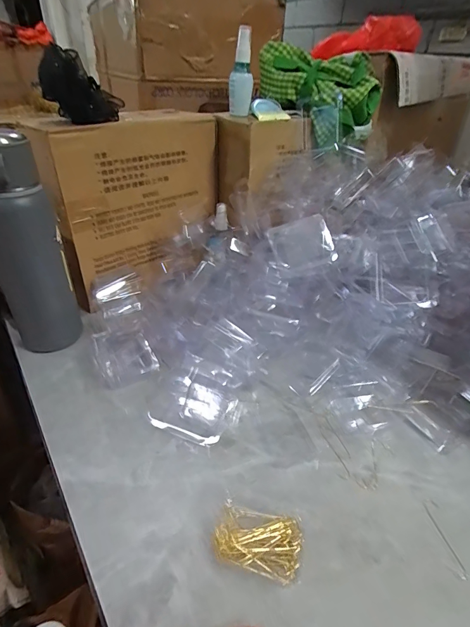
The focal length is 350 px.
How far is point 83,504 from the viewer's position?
334mm

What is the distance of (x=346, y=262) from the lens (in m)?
0.53

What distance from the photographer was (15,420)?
753 millimetres

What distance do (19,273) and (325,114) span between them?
1.842ft

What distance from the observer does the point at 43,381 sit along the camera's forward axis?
457mm

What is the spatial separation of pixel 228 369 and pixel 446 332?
1.016 feet

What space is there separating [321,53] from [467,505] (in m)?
0.81

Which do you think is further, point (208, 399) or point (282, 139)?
point (282, 139)

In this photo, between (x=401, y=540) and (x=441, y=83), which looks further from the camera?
(x=441, y=83)

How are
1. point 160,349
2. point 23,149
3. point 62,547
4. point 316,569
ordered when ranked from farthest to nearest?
1. point 62,547
2. point 160,349
3. point 23,149
4. point 316,569

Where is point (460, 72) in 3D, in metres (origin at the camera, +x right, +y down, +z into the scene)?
(0.475, -0.508, 0.747)

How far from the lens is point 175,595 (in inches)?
10.93

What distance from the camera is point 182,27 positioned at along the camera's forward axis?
0.72 meters

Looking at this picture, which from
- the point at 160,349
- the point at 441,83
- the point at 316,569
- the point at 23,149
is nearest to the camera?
the point at 316,569

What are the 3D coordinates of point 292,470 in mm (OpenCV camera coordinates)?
(60, 164, 369)

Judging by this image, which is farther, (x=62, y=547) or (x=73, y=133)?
(x=62, y=547)

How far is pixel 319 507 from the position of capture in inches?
13.30

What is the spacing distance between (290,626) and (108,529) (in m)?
0.17

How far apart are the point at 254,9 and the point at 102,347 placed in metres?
0.76

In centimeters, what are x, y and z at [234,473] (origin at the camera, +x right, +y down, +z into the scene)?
(-0.1, 16.4, 36.3)

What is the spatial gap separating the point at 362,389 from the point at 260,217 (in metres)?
0.35

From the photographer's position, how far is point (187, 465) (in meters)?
0.37

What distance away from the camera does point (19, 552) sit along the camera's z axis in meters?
0.63
